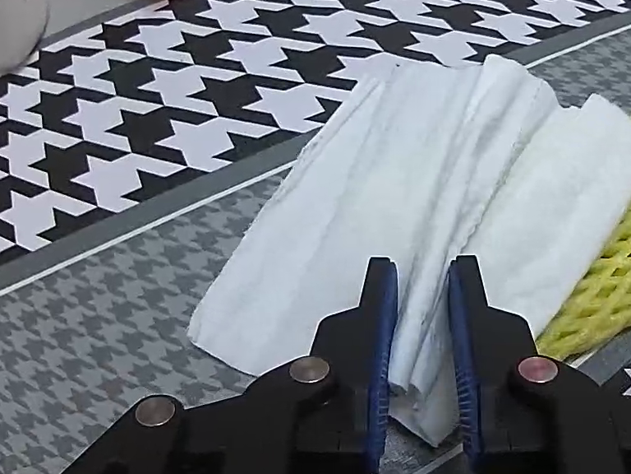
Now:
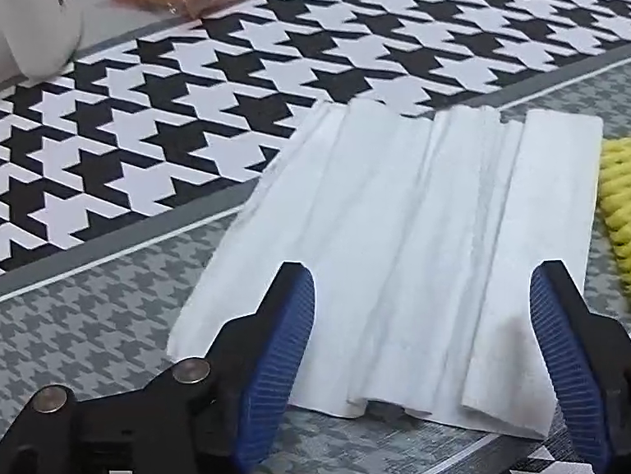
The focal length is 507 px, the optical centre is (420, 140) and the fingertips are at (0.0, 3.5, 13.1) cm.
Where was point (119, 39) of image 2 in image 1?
[84, 24]
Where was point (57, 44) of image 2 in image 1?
[21, 34]
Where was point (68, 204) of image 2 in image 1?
[35, 202]
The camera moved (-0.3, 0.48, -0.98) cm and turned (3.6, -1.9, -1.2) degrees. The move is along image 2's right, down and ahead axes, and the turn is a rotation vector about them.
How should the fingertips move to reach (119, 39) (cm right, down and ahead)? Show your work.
Match in image 1: (84, 24)
Lens distortion: too large to triangulate
Depth by eye: about 22.6 cm
Right of the camera: about -15.6 cm
Down from the camera: about -5.3 cm
Offset = (right, down, depth) - fingertips = (-15.6, -5.3, 22.6) - (0.0, 3.5, 13.1) = (-15.6, -8.8, 9.5) cm
Between the fingers? no
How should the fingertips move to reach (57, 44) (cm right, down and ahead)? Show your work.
Match in image 1: (21, 34)
Lens distortion: too large to triangulate
Depth by eye: about 19.9 cm
Right of the camera: about -17.8 cm
Down from the camera: about -4.7 cm
Offset = (right, down, depth) - fingertips = (-17.8, -4.7, 19.9) - (0.0, 3.5, 13.1) = (-17.8, -8.2, 6.8) cm
Between the fingers? no
